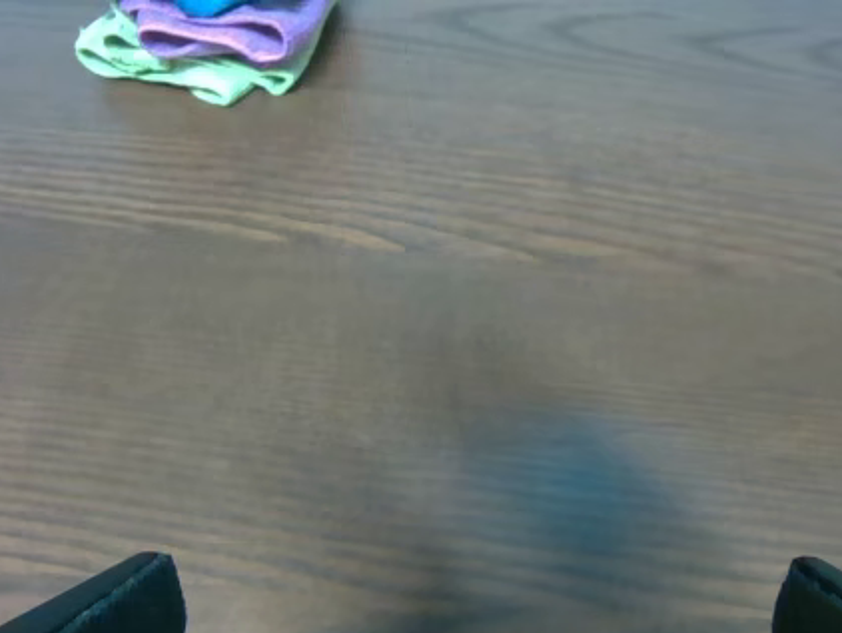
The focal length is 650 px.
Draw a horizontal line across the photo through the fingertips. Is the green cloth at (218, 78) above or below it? above
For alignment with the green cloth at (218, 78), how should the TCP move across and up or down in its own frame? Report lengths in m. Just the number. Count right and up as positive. [-0.158, 0.053]
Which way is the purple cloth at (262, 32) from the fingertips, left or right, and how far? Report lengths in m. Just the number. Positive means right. -0.127
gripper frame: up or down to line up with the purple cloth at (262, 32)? up
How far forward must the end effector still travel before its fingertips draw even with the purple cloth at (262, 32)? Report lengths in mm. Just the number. 363
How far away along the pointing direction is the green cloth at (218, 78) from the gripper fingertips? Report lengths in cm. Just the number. 36.5
